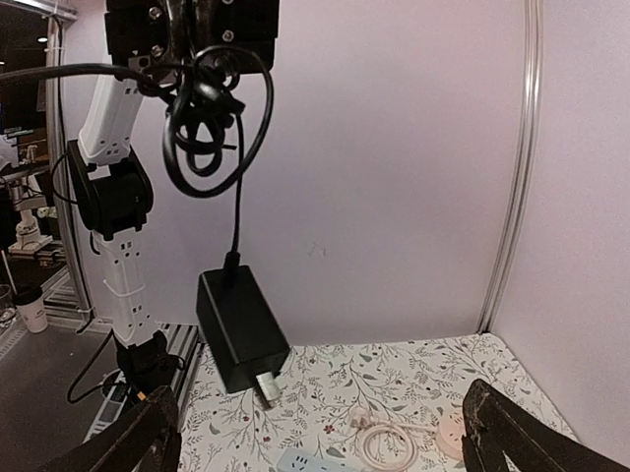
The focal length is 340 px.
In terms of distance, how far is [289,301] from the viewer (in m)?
0.740

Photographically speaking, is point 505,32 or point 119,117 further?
point 505,32

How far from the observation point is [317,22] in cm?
54.2

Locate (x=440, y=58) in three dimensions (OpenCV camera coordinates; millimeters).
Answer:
(246, -349, 573)

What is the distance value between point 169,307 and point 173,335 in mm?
70

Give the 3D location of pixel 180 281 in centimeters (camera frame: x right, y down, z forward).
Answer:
(-30.6, 10.7, 71.1)

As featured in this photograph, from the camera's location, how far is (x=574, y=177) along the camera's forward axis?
19.84 inches

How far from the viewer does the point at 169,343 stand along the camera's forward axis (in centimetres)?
67.7

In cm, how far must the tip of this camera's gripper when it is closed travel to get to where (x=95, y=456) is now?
6.5

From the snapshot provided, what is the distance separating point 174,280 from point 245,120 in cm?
38.5

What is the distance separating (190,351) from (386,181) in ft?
1.799

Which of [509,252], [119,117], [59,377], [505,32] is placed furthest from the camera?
[509,252]

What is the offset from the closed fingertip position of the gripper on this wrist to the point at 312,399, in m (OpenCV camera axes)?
(-0.008, 0.248, 0.467)

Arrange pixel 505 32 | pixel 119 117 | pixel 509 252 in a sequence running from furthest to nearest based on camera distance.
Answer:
pixel 509 252 > pixel 505 32 > pixel 119 117

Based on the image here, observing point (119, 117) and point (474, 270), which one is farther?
point (474, 270)

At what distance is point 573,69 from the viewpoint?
0.464m

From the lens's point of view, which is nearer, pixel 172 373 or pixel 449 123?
pixel 172 373

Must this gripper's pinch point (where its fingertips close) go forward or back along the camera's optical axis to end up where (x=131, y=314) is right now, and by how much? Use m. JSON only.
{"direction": "forward", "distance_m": 0.332}

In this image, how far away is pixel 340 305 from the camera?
0.751 m

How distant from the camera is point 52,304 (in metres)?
0.741

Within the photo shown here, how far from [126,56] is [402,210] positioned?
0.603 meters

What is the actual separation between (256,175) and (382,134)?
25.8 cm

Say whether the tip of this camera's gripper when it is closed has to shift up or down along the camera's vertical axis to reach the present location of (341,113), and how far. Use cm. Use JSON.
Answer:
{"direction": "up", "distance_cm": 28.1}

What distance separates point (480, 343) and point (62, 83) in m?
1.123

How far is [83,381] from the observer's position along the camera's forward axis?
0.516 meters

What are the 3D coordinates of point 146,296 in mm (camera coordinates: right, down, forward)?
(-250, 91, 444)

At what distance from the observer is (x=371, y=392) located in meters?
0.580
